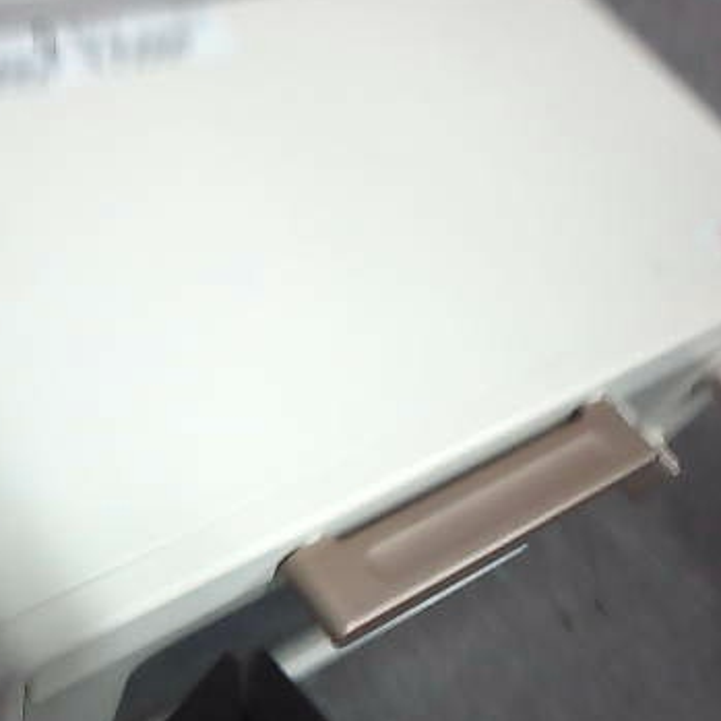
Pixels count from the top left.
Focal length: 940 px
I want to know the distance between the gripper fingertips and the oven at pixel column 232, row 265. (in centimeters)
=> 18.2
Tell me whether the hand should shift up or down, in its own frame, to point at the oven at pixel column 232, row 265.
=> up
